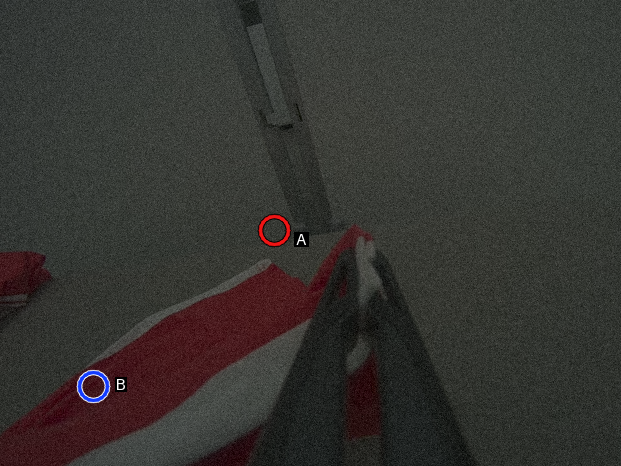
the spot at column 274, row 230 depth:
79.1 centimetres.
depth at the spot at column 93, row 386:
26.8 centimetres.
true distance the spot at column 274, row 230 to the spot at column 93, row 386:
54.5 centimetres.
